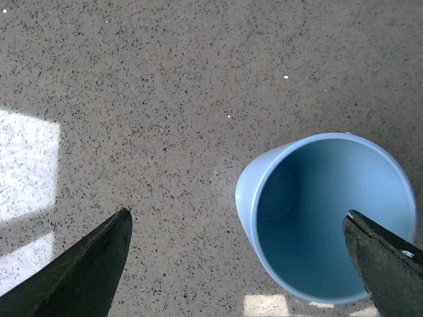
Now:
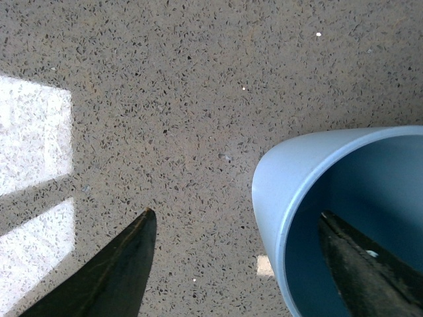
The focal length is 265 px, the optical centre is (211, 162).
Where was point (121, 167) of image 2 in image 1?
[126, 178]
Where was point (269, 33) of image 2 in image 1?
[248, 75]
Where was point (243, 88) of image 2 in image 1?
[228, 116]
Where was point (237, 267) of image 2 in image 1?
[223, 269]
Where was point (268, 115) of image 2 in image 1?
[248, 138]
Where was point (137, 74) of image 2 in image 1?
[143, 103]
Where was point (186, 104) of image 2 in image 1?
[182, 127]
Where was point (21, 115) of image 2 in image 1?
[44, 133]
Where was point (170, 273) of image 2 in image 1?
[164, 274]
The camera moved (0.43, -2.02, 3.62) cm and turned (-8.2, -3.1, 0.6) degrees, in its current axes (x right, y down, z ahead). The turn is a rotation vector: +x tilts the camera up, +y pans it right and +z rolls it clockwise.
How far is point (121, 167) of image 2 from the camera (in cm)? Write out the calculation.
Same point in image 1: (126, 178)
Lens distortion: small
With the camera's turn undone = (126, 178) rotated by (8.2, 3.1, -0.6) degrees = (141, 141)
Shift in y = 141 - 167 = -26 px
Pixels from centre = 141 - 162 = -21 px
Depth = (focal length * move down - pixels from centre * move ahead) / shift = (265 * (-2.02) - (-21) * 3.62) / (-26) = (-535.3 - (-76.02)) / (-26) = -459.28 / (-26) = 17.7 cm
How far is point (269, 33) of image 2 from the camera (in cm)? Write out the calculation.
Same point in image 1: (248, 75)
Lens distortion: small
With the camera's turn undone = (248, 75) rotated by (8.2, 3.1, -0.6) degrees = (264, 29)
Shift in x = 264 - 269 = -5 px, too small to triangulate
Depth by eye: about 17.0 cm
